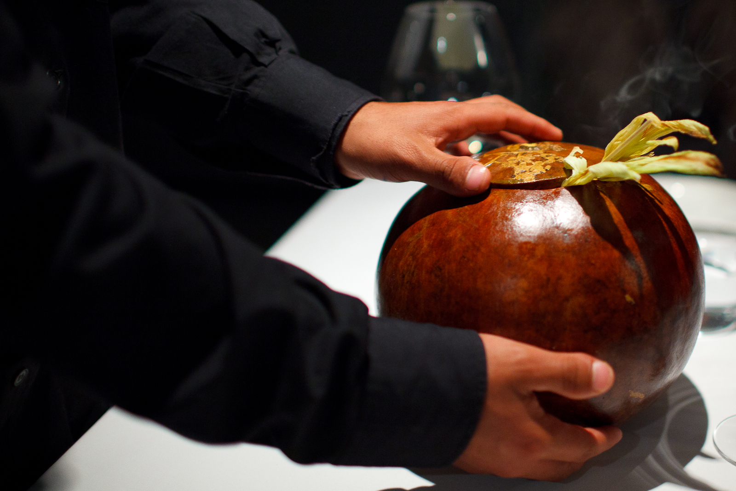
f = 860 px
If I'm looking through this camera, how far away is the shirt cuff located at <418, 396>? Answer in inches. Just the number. 22.2
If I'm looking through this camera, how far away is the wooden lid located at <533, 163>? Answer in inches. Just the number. 27.0
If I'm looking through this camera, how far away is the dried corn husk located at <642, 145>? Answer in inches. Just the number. 26.7
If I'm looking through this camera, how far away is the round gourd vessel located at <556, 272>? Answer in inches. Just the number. 24.5
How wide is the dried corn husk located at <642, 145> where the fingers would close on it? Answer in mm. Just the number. 45
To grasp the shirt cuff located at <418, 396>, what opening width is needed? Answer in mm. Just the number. 100
